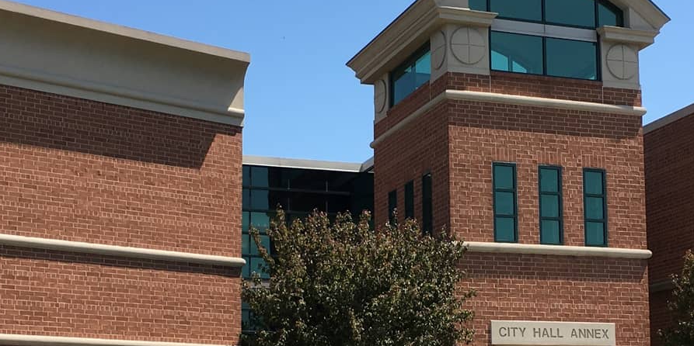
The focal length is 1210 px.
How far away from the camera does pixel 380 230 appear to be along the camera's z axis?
27.8 metres

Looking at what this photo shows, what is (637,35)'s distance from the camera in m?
29.9

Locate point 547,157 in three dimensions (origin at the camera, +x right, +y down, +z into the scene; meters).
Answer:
(4.81, -0.37, 28.84)

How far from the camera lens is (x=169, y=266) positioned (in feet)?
92.8

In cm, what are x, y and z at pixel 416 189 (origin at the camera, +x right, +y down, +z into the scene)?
(174, 42, 3002)

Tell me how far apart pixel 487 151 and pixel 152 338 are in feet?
29.1

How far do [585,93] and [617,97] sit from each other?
88 centimetres

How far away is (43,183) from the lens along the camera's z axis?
27082 millimetres

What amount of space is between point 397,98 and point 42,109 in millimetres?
9200

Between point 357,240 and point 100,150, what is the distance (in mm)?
6511

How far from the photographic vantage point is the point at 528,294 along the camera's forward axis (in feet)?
92.0

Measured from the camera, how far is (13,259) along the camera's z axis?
2638 centimetres

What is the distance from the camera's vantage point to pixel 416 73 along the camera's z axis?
1203 inches

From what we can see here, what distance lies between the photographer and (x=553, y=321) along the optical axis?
1104 inches

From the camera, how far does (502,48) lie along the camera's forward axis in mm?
29221

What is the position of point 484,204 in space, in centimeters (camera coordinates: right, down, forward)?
(323, 74, 2822)

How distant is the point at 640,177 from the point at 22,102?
14652mm

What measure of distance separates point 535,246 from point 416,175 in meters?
3.71
